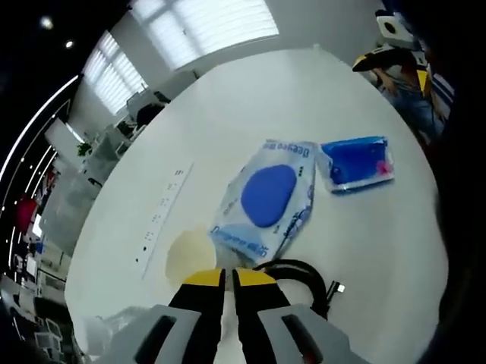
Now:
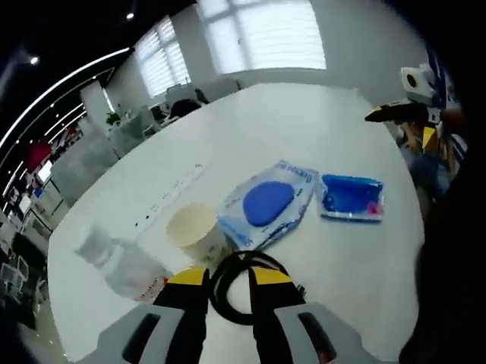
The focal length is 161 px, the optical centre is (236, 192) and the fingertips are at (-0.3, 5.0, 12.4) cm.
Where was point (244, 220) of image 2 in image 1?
[250, 224]
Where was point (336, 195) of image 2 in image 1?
[342, 164]
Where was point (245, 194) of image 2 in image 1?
[241, 192]
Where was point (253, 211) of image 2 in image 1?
[256, 211]
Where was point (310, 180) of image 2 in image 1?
[307, 154]
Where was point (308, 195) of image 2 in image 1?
[311, 172]
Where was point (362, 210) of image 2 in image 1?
[373, 173]
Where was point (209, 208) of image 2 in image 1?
[203, 228]
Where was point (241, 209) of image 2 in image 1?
[242, 212]
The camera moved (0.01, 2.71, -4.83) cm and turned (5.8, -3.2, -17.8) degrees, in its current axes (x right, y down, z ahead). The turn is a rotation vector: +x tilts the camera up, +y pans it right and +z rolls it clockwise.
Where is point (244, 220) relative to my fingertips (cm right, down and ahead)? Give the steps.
Same point in image 1: (250, 224)
Lens distortion: small
Without the rotation = (250, 224) rotated by (-5.8, 3.2, 17.8) degrees = (246, 246)
Disparity in y = 246 − 220 = 26 px
Pixels from centre = 246 − 192 = 54 px
Depth = (focal length × move down − pixels from centre × move ahead) / disparity = (161 × 2.71 − 54 × (-4.83)) / 26 = (436.31 − (-260.82)) / 26 = 697.13 / 26 = 26.8 cm
Right of the camera = (x − centre x) × depth / focal length = (244 − 236) × 26.8 / 161 = 1.3 cm
Down from the camera = (y − centre y) × depth / focal length = (220 − 192) × 26.8 / 161 = 4.7 cm
Offset = (right, down, depth) − fingertips = (1.3, 4.7, 26.8) − (-0.3, 5.0, 12.4) = (1.6, -0.3, 14.4) cm
Between the fingers? no
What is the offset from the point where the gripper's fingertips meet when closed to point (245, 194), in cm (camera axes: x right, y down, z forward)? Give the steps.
Same point in image 1: (241, 192)
Lens distortion: small
Without the rotation = (241, 192) rotated by (-5.8, 3.2, 17.8) degrees = (247, 211)
Disparity in y = 211 − 194 = 17 px
Pixels from centre = 211 − 192 = 19 px
Depth = (focal length × move down − pixels from centre × move ahead) / disparity = (161 × 2.71 − 19 × (-4.83)) / 17 = (436.31 − (-91.77)) / 17 = 528.08 / 17 = 31.1 cm
Right of the camera = (x − centre x) × depth / focal length = (245 − 236) × 31.1 / 161 = 1.7 cm
Down from the camera = (y − centre y) × depth / focal length = (194 − 192) × 31.1 / 161 = 0.4 cm
Offset = (right, down, depth) − fingertips = (1.7, 0.4, 31.1) − (-0.3, 5.0, 12.4) = (2.0, -4.6, 18.7) cm
Between the fingers? no
